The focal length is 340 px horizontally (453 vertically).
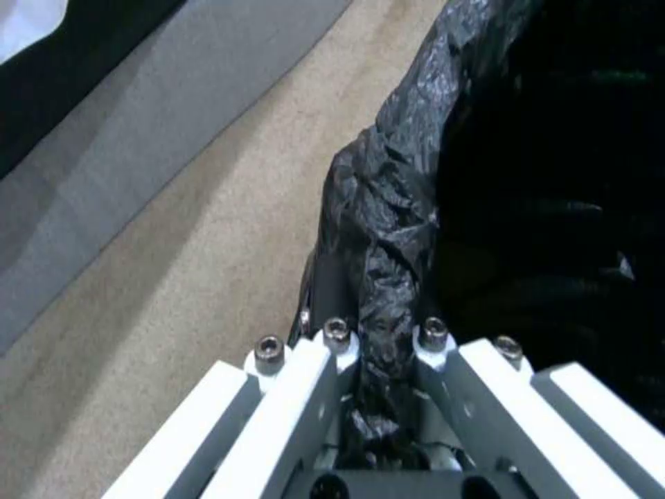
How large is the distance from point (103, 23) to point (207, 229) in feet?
0.773

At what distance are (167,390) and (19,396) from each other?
183mm

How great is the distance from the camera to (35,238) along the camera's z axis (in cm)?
40.8

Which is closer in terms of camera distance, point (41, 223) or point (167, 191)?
point (41, 223)

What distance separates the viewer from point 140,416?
40.5 centimetres

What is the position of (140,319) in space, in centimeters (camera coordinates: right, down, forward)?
(-26.3, 7.2, 45.7)

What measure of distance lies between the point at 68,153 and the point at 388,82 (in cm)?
52.8

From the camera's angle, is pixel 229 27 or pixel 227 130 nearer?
pixel 229 27

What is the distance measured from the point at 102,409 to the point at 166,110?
0.313 m

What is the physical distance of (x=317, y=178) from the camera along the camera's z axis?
562mm

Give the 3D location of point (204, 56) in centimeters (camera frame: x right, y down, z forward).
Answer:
(-19.4, -21.8, 50.7)

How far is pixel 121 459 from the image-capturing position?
1.261ft

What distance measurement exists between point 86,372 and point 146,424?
0.335ft

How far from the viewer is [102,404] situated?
41.0 cm

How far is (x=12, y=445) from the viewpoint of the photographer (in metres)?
0.389

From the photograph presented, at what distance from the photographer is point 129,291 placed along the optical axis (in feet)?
1.559

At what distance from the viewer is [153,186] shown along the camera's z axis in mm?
529

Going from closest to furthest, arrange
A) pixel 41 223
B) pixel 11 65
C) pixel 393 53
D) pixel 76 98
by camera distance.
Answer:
1. pixel 11 65
2. pixel 76 98
3. pixel 41 223
4. pixel 393 53

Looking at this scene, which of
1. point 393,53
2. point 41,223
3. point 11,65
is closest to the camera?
point 11,65

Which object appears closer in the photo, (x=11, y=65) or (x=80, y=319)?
(x=11, y=65)

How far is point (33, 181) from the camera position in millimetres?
380

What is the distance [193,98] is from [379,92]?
1.108 ft

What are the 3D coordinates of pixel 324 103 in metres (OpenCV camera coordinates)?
(-0.016, -0.206, 0.641)
